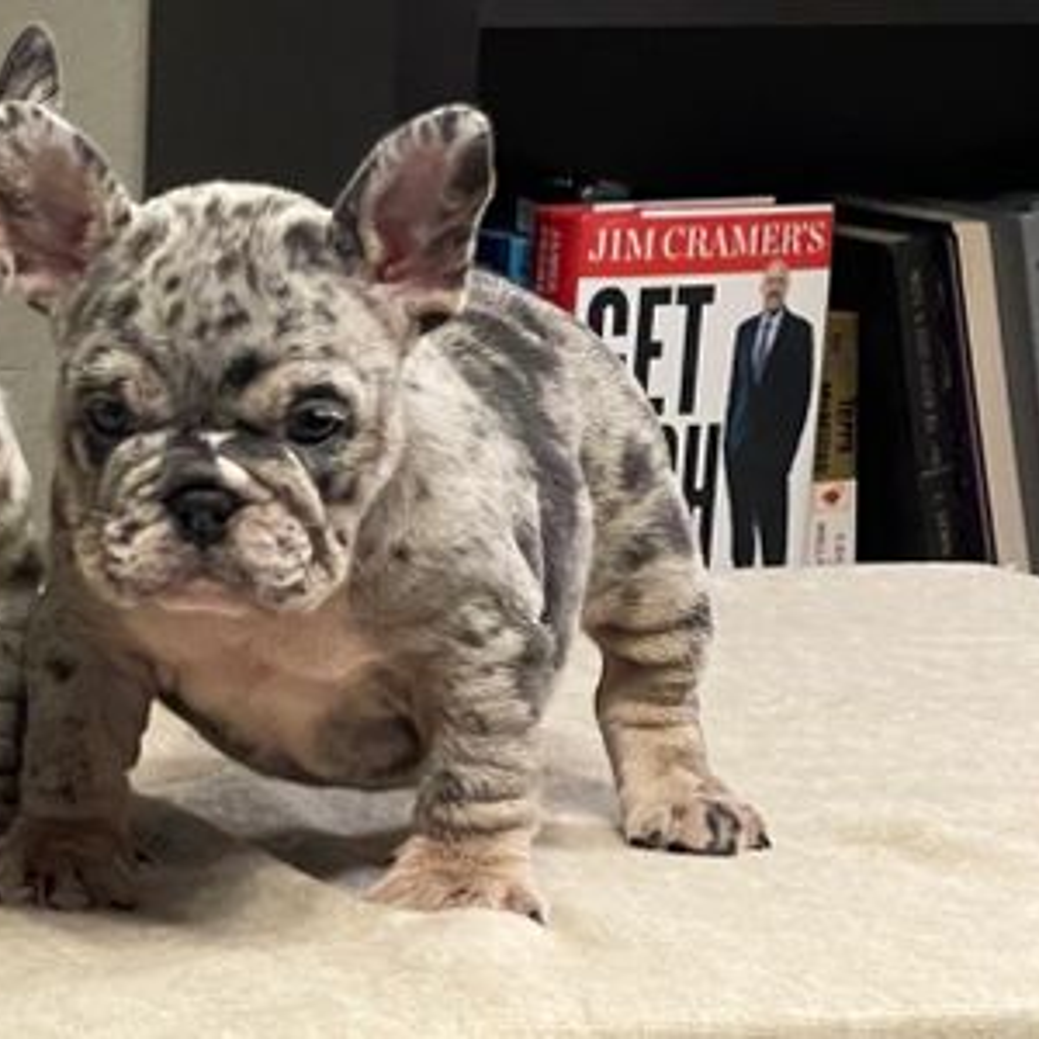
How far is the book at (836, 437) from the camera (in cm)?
335.2
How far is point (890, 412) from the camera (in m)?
3.361
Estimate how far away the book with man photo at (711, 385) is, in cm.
316.8
